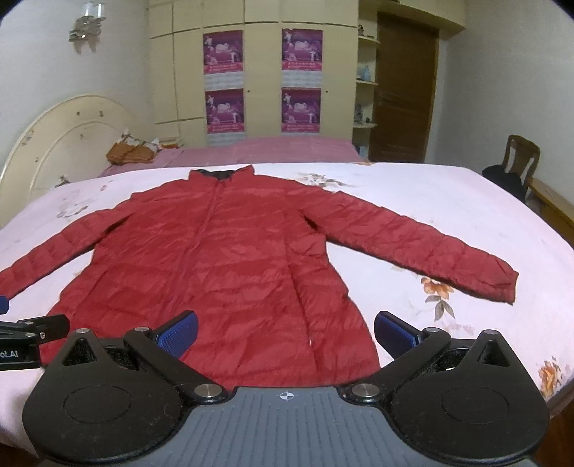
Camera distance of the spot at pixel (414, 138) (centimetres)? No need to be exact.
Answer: 292
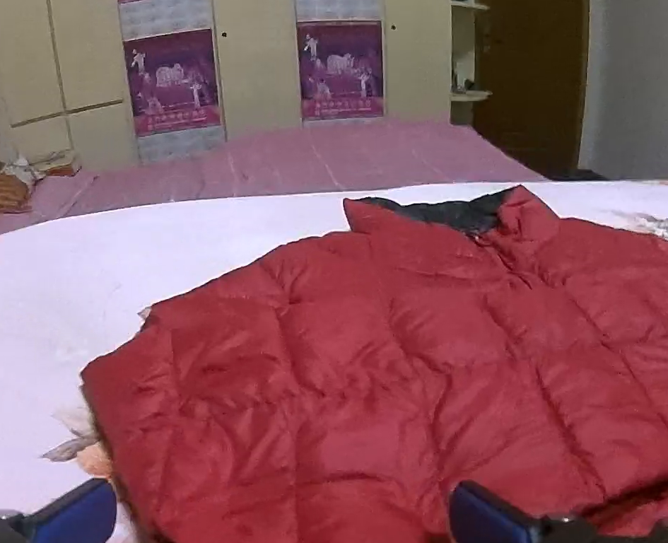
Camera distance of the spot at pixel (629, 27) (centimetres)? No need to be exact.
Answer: 259
